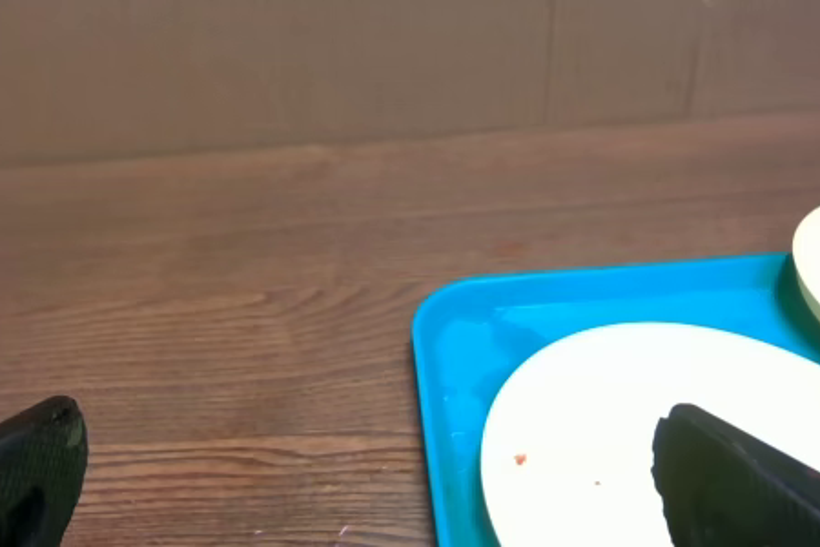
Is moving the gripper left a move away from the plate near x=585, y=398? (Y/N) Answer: Y.
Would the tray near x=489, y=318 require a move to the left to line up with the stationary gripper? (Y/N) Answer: Y.
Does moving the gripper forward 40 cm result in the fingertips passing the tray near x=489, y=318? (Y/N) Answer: Y.
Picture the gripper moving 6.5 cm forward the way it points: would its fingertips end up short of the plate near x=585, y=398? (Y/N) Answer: Y.
